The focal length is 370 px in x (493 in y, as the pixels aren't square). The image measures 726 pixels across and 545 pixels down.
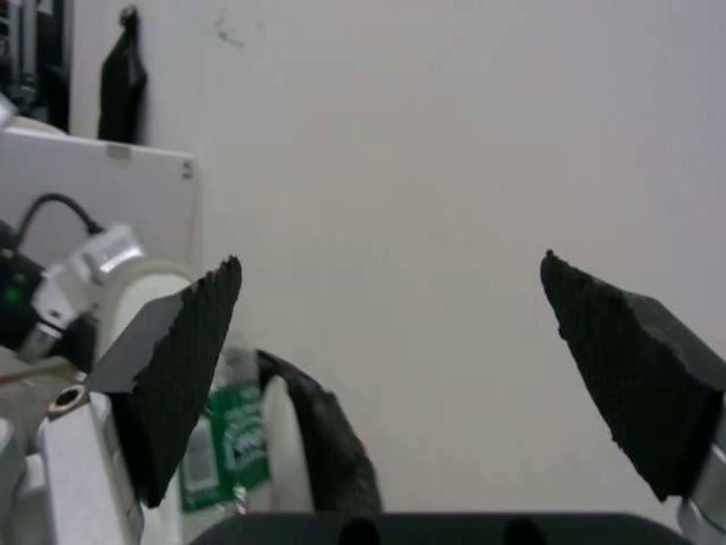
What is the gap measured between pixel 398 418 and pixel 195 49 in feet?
2.774

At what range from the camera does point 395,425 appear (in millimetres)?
592

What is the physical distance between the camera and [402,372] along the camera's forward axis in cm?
57.5

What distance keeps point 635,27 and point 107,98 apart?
1.432m

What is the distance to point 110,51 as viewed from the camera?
119.7 cm

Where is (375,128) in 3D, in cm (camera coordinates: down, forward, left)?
(-17.0, 57.8, -1.9)

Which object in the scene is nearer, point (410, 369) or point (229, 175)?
point (410, 369)

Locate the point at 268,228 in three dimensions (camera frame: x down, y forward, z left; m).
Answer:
(-0.069, 0.778, 0.199)

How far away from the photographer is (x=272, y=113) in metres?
0.746

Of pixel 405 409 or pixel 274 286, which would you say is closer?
pixel 405 409

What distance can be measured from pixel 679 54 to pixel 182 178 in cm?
92.6

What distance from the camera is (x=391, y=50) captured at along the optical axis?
0.550 metres

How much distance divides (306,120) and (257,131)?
159 mm

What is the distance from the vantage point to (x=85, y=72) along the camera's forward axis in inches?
58.76

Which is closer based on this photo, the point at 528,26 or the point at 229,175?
the point at 528,26

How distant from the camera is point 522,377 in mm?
454

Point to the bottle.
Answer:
[236,439]

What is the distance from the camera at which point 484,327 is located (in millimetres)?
483
